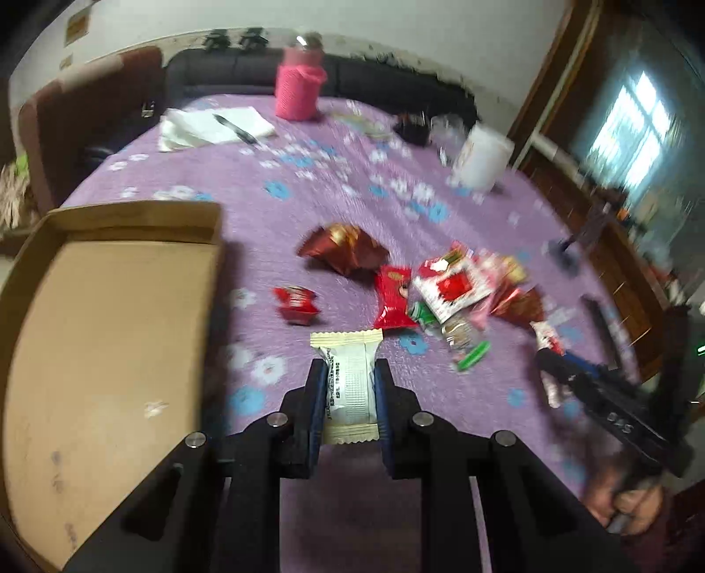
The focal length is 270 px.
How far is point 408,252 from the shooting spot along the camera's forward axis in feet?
0.85

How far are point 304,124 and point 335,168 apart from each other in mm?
175

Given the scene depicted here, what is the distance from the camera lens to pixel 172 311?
159 mm

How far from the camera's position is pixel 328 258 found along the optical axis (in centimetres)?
20.7

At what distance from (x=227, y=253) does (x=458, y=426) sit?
0.22 meters

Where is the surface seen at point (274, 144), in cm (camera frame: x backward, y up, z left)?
(-33.6, 21.8, 11.0)

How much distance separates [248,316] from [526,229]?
45.9 centimetres

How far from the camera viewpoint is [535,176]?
1.07m

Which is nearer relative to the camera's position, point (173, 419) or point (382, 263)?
point (173, 419)

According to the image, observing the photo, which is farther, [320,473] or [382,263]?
[382,263]

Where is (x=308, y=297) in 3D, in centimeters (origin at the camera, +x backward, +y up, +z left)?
(-18.4, -0.1, 2.9)

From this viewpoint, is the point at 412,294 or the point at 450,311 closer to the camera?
the point at 450,311

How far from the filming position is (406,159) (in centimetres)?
40.7

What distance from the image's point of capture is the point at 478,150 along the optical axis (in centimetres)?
36.9

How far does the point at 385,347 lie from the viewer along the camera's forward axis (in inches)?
7.55

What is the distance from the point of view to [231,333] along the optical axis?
16.6cm

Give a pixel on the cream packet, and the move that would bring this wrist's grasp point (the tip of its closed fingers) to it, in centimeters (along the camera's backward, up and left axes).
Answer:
[348,383], offset (1.0, -0.5, 0.1)

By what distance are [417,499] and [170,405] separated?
6.27 inches
